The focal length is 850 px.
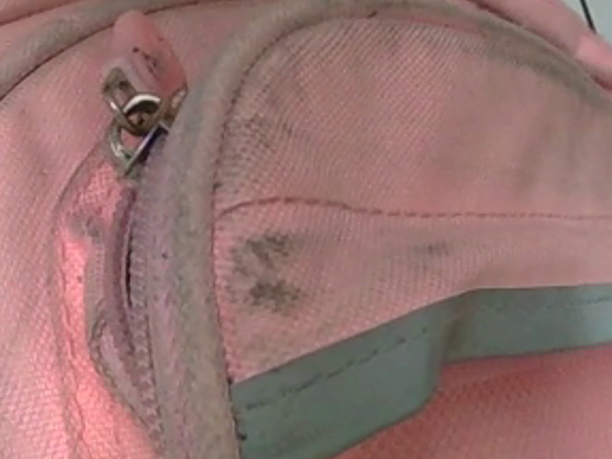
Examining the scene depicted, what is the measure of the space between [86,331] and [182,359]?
0.097 feet

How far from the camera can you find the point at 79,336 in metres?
0.103

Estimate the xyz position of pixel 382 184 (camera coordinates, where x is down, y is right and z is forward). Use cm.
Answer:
(-0.6, 1.0, 12.1)

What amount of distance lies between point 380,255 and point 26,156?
5.1cm

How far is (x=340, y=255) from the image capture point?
0.337 feet

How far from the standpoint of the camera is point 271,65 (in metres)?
0.111

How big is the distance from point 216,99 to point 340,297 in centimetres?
2.7

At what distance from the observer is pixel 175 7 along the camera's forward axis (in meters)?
0.141

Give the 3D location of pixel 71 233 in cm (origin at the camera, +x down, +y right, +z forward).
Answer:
(0.1, -3.2, 11.1)

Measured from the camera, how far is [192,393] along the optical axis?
7.7 cm

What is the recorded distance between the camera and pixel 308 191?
0.345 ft

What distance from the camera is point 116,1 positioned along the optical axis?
0.135 meters

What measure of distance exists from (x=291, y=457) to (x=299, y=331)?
1.4 centimetres

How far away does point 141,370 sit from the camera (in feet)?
0.294

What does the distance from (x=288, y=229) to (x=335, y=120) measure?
25mm

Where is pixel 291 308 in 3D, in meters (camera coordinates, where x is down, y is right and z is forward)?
(0.008, -0.002, 0.091)

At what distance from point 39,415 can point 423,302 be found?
0.164 ft

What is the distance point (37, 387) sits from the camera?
101mm
